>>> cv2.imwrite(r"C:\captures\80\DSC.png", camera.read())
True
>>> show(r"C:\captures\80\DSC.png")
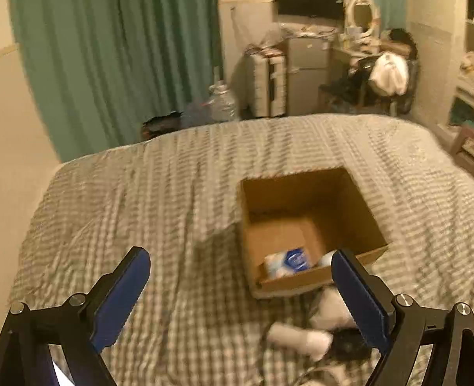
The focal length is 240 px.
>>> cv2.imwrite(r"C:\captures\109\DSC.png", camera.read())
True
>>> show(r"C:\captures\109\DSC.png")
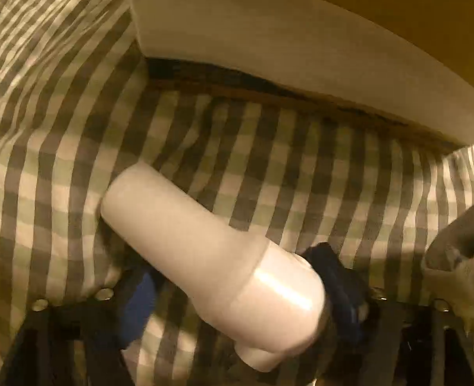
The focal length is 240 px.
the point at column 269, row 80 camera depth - 9.0 cm.
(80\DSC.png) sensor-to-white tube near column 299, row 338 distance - 31.6 cm.
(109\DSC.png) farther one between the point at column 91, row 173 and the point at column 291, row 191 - The point at column 291, row 191.
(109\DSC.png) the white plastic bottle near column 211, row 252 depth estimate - 7.7 cm.
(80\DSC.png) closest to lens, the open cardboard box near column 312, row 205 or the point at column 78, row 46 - The open cardboard box near column 312, row 205.
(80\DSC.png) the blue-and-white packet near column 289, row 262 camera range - 39.1 cm.
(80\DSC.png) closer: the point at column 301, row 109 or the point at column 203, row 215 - The point at column 203, row 215.
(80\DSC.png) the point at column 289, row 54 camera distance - 179.7 cm.
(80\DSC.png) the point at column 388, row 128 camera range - 75.0 cm.
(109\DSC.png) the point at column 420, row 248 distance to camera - 10.7 cm.
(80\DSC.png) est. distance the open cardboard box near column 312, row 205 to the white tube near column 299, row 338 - 27.3 cm.
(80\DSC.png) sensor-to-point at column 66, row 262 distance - 41.3 cm.
